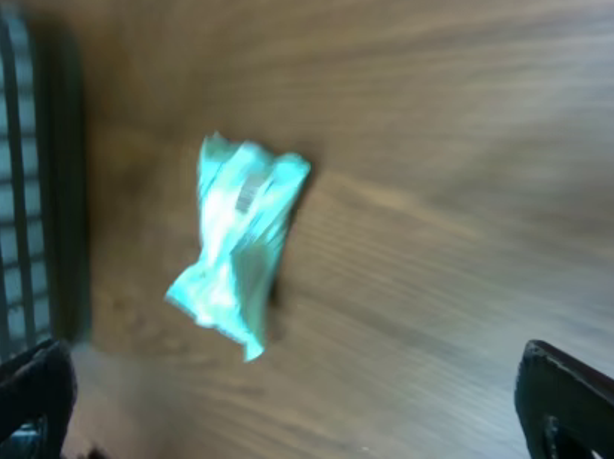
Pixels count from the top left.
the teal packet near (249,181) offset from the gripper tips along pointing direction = 18 centimeters
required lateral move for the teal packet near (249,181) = left
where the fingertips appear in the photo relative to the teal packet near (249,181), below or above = below
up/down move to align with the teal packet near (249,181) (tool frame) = down: 4 centimeters
